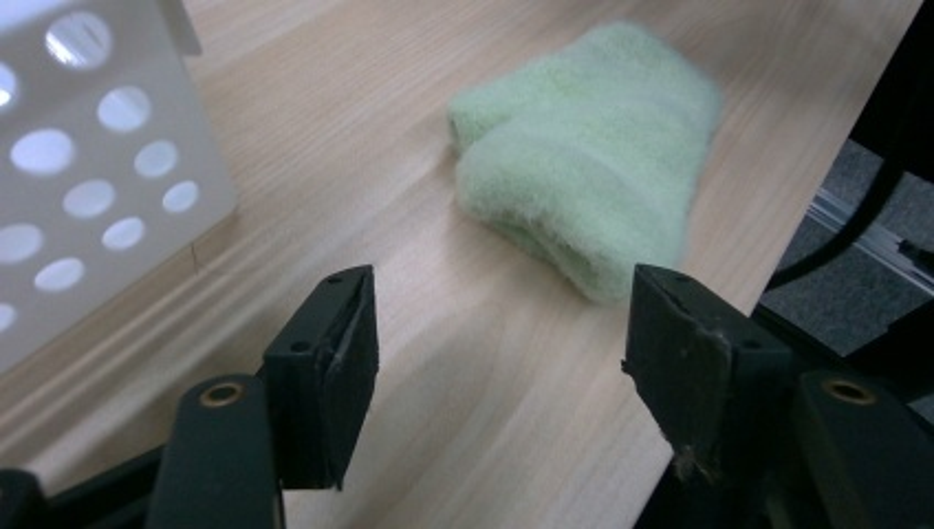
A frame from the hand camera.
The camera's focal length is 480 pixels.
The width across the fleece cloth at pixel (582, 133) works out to 7 cm.
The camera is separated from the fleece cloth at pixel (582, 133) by 14 cm.
